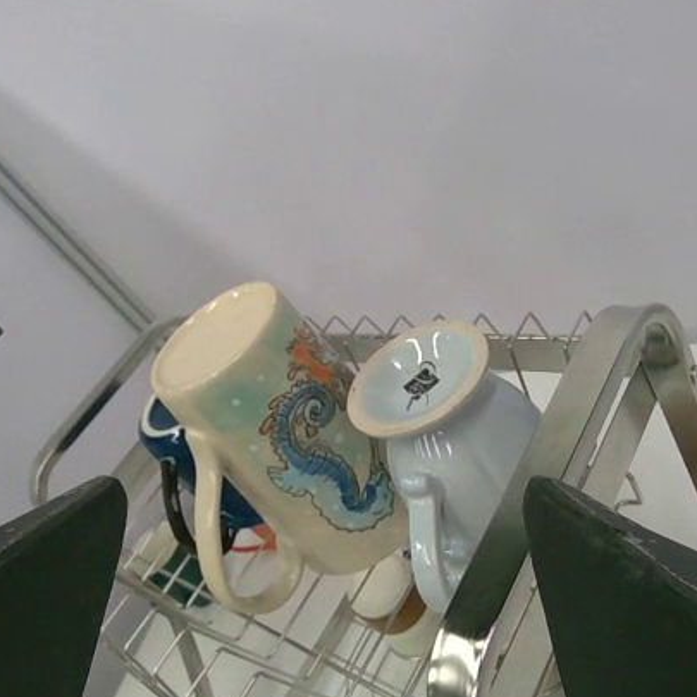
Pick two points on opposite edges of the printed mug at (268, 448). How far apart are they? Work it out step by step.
True span ≈ 14.7 cm
Edge pixels: (213, 301), (314, 568)
Span in the image = √((314 − 213)² + (568 − 301)²) = 285 px
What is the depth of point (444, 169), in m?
0.71
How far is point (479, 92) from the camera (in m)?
0.64
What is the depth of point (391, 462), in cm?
28.6
